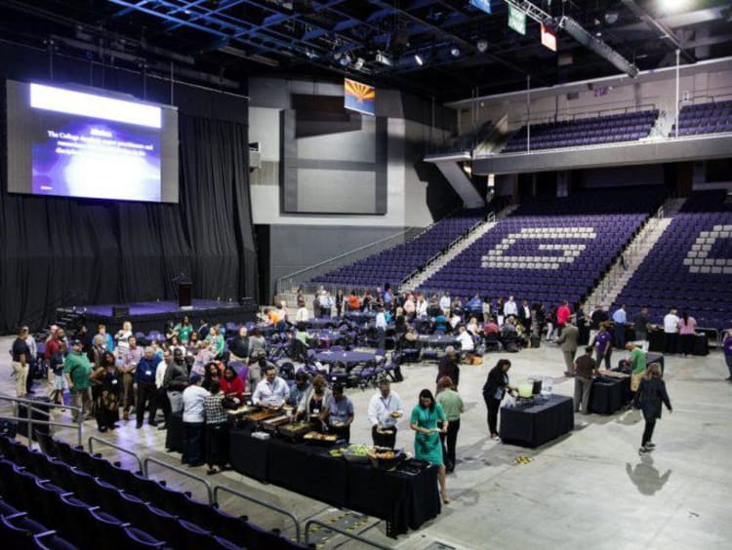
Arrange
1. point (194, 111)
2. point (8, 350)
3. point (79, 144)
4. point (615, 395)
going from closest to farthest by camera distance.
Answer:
point (615, 395), point (8, 350), point (79, 144), point (194, 111)

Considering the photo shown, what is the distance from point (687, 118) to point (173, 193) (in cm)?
2172

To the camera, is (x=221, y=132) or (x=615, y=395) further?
(x=221, y=132)

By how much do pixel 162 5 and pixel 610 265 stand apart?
1839cm

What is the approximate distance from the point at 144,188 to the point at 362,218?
37.0ft

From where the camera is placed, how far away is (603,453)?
8.88 m

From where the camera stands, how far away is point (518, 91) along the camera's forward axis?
3219 centimetres

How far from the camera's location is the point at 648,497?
722 centimetres

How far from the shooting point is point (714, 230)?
77.2 ft

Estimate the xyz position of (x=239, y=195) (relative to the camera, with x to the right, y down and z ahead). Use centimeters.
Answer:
(-561, -353, 2775)

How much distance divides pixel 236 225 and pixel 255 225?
4.57ft

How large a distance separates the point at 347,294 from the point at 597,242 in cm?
1036

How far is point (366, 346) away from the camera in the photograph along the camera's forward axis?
1845 cm

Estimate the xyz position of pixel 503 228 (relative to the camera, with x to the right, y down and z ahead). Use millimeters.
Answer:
(6475, -2189, 29531)

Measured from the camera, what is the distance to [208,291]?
26.5m

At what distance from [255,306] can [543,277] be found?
10.7 m

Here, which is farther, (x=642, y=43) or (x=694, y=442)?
(x=642, y=43)

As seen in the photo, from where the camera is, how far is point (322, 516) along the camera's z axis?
690 centimetres

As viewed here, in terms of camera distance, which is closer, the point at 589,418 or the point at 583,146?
the point at 589,418

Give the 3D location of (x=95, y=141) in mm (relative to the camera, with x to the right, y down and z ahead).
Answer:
(-9216, -4533, 21281)

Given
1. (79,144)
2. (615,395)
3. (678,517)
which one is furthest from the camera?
(79,144)

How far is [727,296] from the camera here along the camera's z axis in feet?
62.4

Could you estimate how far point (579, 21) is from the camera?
2338cm
